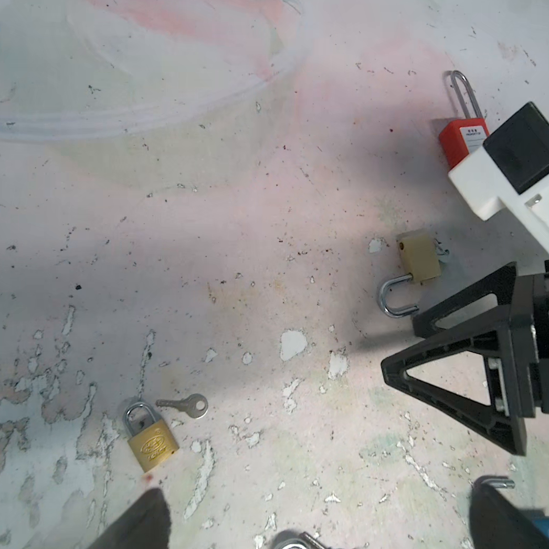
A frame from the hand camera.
**If a pointer moved straight across the picture from right to left, would it pass the small brass padlock at (x=152, y=443) before the red padlock at (x=464, y=134)?**
No

**Trimming a strip off just one side edge, which side, left or right, would you crop to cut out the red padlock at (x=464, y=134) but keep the small brass padlock at (x=152, y=443)?**
Right

**Would the horizontal pixel coordinate of the centre be larger than that of the silver key at (x=191, y=405)?**
Yes

**If a cord tied at the lens exactly reached the small brass padlock at (x=152, y=443), would it be too short for the red padlock at (x=464, y=134)?**
Yes

**If someone said the red padlock at (x=464, y=134) is nearer the camera than the small brass padlock at (x=152, y=443), would they be right or wrong?**
Wrong

**Does dragging the silver key at (x=191, y=405) rightward take it away from the middle of the image?**
No

